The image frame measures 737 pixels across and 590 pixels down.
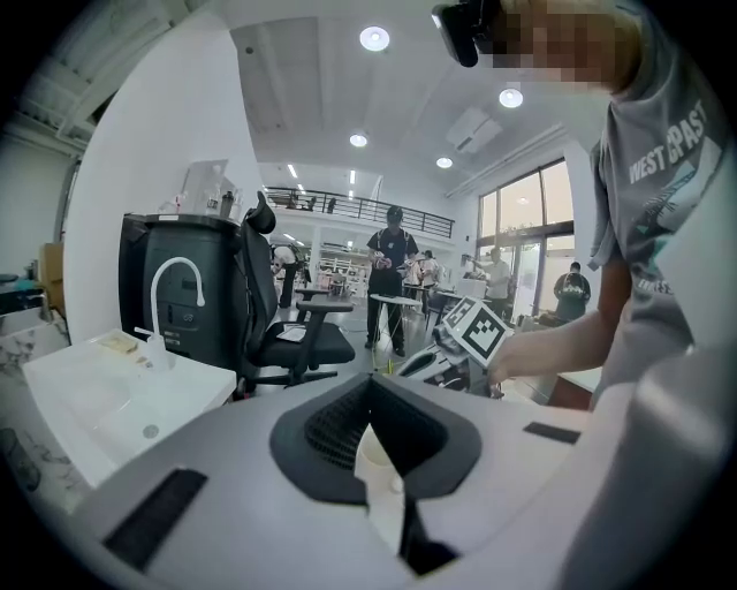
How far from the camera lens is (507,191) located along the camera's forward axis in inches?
164.14

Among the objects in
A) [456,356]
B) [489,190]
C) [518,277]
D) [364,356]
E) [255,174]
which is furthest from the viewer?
[489,190]

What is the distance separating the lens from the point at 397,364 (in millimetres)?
1693

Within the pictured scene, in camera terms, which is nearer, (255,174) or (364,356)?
(364,356)

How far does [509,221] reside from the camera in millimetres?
4169

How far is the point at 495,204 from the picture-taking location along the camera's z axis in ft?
15.352

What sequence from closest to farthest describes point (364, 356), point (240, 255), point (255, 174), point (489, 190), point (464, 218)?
point (240, 255), point (364, 356), point (255, 174), point (489, 190), point (464, 218)

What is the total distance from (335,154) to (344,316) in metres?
5.710

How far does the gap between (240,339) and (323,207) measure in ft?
20.357

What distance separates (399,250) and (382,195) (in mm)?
5182

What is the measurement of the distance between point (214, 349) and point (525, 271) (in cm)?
583.4

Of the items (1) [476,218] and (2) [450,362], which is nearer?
(2) [450,362]

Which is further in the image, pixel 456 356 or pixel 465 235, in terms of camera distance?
pixel 465 235

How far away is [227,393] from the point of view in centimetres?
37.7

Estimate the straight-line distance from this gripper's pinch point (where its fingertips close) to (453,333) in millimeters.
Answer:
161

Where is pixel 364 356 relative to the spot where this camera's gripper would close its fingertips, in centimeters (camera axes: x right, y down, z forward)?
(-5.3, 63.6, 168.3)

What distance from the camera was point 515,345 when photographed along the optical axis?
0.219m

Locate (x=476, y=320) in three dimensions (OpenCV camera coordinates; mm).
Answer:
(146, 39, 213)

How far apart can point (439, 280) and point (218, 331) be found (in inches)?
200.14

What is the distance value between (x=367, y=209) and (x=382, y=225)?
3.156 ft

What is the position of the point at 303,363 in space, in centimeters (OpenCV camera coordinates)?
(-28.7, 31.4, 70.9)

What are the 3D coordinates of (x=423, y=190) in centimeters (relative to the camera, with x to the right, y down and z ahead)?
(210.1, -392.6, 599.3)

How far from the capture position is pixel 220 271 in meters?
0.684

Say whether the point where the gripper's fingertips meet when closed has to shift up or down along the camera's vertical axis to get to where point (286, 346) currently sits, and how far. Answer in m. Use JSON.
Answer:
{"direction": "down", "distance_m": 0.210}

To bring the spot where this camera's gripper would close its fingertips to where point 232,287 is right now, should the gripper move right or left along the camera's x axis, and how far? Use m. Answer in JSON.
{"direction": "left", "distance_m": 0.737}

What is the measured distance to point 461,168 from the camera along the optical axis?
15.904 ft

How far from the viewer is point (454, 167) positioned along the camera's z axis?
4.875 metres
